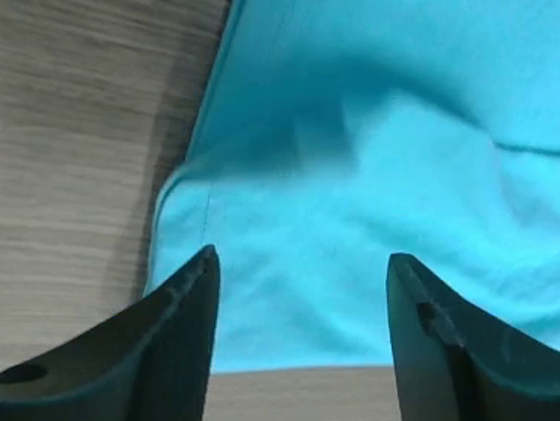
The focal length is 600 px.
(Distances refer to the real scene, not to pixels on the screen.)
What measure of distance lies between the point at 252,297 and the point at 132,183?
0.063 meters

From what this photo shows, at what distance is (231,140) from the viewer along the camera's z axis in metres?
0.177

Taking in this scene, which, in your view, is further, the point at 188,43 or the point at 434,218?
the point at 434,218

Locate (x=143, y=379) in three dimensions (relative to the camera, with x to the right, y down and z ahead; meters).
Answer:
(-0.018, 0.022, 0.082)

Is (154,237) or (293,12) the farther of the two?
(154,237)

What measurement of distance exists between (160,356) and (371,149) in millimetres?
122

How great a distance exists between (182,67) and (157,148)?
0.083ft

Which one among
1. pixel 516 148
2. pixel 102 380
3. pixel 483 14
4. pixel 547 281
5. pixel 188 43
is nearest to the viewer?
pixel 102 380

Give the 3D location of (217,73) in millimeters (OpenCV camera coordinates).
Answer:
(-17, -38, 164)

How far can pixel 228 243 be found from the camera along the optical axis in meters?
0.197

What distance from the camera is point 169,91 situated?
16.3 cm

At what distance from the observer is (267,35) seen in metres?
0.162

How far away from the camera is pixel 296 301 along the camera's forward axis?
0.221m

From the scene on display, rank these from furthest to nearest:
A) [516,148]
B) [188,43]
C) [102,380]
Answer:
[516,148]
[188,43]
[102,380]

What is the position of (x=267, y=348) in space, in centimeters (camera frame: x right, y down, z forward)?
(-0.4, 5.1, 22.2)

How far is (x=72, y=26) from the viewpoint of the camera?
14.6 centimetres

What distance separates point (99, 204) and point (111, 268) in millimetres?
24

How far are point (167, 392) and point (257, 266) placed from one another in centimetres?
11.4

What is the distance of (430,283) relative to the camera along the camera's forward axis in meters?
0.115

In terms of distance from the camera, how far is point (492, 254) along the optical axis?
0.242 m

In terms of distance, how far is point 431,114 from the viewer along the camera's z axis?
19.3 centimetres

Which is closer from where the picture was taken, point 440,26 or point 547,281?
point 440,26

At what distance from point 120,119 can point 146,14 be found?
30 millimetres
